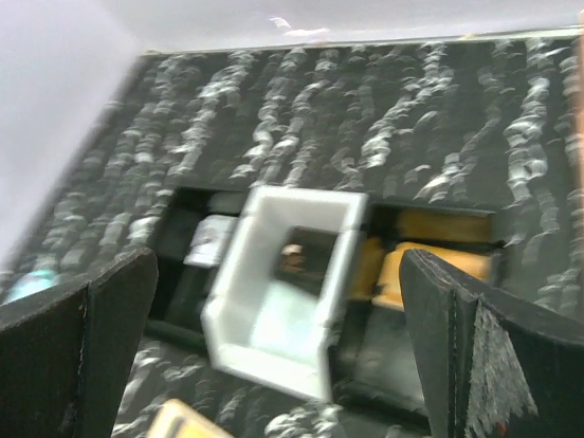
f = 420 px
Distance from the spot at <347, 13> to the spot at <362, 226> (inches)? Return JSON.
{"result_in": 14.8}
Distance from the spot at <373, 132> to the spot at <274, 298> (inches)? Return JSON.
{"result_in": 9.2}
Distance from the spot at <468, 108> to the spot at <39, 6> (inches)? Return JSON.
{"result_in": 28.1}
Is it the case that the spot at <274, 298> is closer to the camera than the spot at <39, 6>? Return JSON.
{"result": true}
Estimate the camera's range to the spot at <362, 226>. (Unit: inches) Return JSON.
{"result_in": 14.4}
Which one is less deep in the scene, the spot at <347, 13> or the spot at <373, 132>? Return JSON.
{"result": "spot at <373, 132>"}
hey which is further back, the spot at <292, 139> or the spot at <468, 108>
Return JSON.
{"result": "spot at <292, 139>"}
